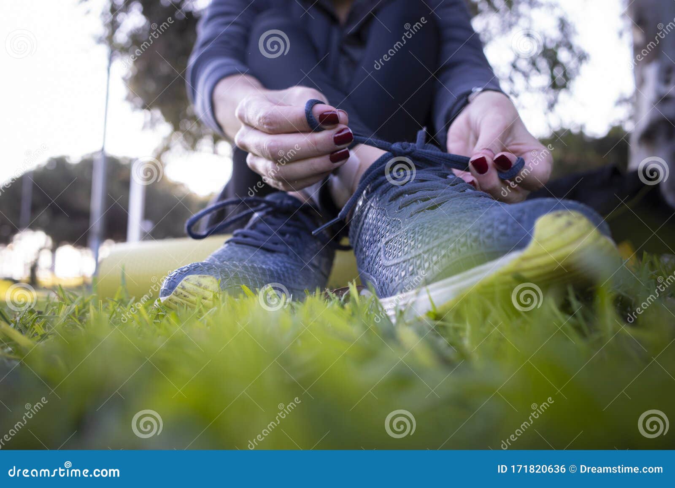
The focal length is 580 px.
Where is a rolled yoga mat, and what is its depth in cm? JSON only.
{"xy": [176, 255], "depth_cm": 107.0}
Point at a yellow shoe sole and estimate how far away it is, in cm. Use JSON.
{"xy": [519, 269], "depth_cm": 47.2}
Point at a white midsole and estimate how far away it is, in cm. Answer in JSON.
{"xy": [441, 289], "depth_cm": 50.3}
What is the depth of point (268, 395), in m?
0.363
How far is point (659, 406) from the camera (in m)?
0.353
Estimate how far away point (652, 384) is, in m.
0.359
